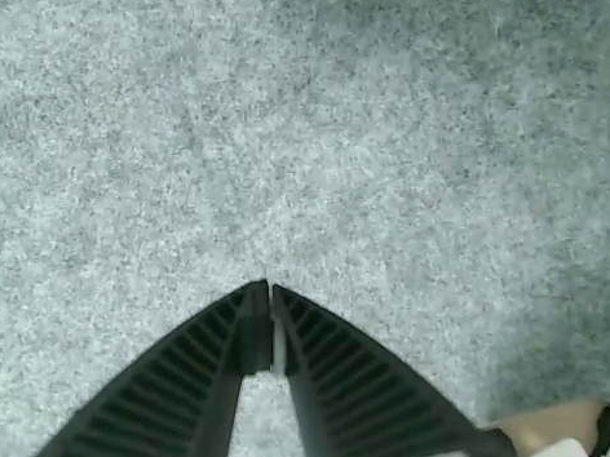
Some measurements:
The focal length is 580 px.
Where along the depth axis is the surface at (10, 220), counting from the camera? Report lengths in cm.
22.7 cm

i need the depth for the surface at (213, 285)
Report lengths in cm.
23.0 cm

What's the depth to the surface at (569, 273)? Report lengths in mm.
220 mm

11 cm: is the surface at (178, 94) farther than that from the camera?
yes

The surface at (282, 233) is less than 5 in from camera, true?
no

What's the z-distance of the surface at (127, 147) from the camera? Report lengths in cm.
21.3 cm

